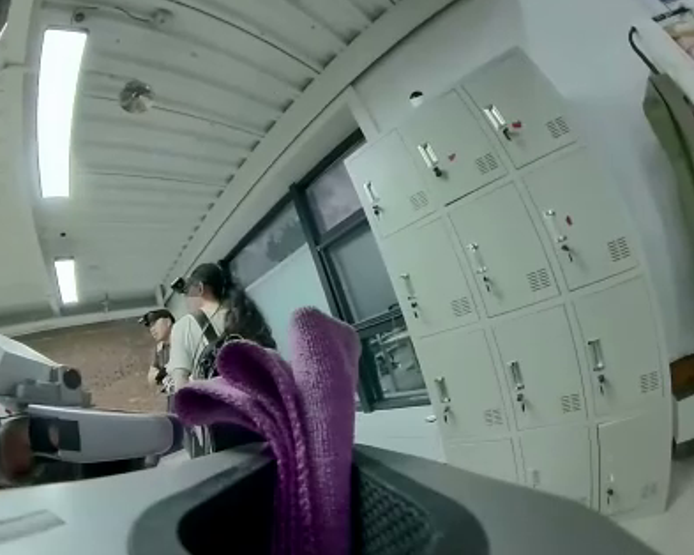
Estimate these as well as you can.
- viewer distance to the spot at pixel 156,103 (centimetres): 144
- depth at the spot at pixel 145,488 (centimetres): 5
- the spot at pixel 537,114 distance from lens (centimetres): 82
- depth of the spot at pixel 99,174 (centimetres): 163
- the spot at pixel 156,103 to the spot at pixel 497,502 dist (centimetres): 230
